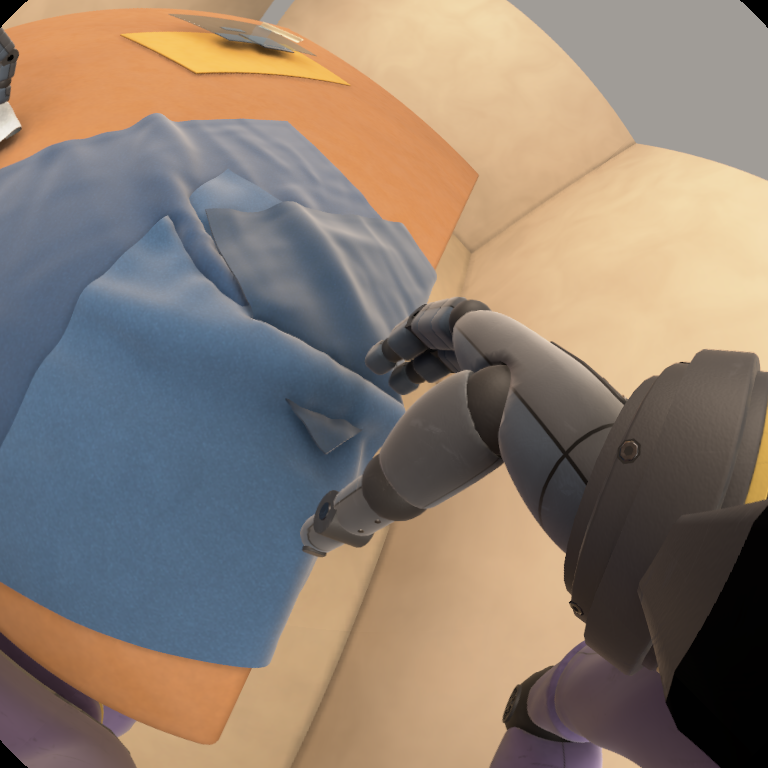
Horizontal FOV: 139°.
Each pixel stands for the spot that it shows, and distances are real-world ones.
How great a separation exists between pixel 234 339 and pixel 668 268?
125.3 centimetres

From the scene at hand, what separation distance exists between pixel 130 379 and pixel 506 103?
2852 mm

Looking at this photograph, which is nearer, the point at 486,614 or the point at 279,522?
the point at 279,522

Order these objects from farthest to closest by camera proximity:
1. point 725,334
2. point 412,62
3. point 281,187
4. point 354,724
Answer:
1. point 412,62
2. point 354,724
3. point 725,334
4. point 281,187

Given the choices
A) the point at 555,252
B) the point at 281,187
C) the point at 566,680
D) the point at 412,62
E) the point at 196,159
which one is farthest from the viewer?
the point at 412,62

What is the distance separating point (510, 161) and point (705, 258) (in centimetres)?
197.6

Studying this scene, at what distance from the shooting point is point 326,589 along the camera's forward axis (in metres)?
0.824

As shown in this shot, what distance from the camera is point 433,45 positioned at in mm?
1412

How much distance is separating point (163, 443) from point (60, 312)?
107mm

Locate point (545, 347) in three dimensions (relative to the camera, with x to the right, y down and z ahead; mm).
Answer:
(40, -9, 70)

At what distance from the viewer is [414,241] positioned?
402 millimetres

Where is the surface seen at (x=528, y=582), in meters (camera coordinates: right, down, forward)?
(0.319, 0.438, 0.551)

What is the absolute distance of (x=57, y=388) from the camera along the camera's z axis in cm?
10.1

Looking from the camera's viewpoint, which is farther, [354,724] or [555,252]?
[555,252]

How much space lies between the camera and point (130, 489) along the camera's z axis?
0.116 m

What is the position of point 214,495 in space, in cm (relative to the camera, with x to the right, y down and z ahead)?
(-9.1, 6.0, 14.6)

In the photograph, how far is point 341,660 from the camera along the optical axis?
28.30 inches

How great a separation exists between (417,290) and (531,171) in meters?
2.576

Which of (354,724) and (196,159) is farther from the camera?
(354,724)

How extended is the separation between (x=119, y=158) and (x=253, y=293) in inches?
8.10

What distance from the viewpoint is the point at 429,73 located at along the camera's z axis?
161.5cm

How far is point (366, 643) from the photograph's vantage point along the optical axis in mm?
721

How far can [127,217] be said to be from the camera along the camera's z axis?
0.155 meters
